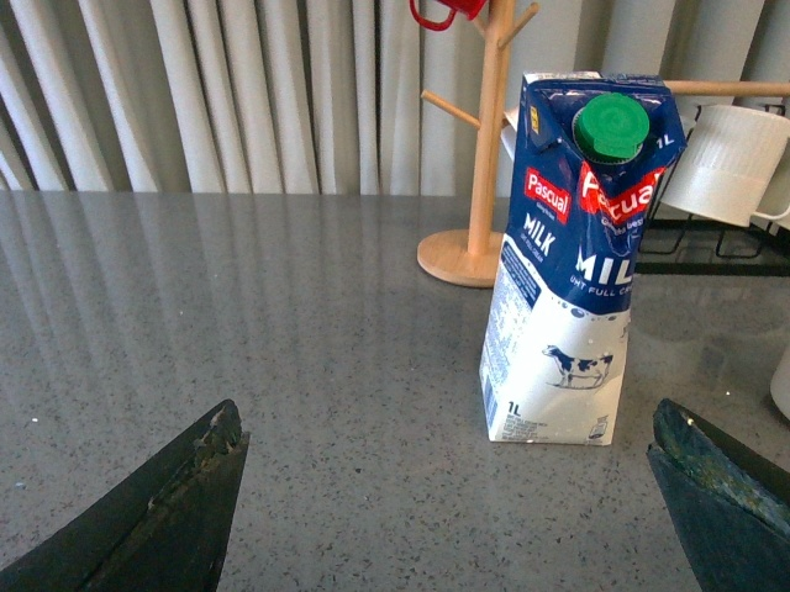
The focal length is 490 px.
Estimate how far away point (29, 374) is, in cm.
35.2
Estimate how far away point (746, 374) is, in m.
0.37
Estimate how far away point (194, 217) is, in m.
0.65
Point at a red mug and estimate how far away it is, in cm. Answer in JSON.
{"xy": [421, 19], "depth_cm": 41.9}
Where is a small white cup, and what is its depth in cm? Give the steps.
Location: (728, 163)
Opposite edges: (721, 221), (752, 109)
Span in pixels = √((752 - 721)² + (221 - 109)²) = 116 px
True span ≈ 9.8 cm
Distance from the camera = focal length · true span / span in pixels = 490 · 9.8 / 116 = 41.4 cm
